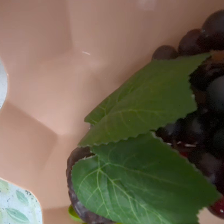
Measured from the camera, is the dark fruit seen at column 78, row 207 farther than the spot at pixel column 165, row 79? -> Yep.
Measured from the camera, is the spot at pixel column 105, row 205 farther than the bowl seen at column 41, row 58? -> Nope.
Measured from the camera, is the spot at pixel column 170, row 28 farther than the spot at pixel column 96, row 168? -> Yep.
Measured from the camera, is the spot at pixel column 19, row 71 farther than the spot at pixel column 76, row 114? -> Nope.
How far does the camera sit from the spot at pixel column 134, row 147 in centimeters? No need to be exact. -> 8 cm.
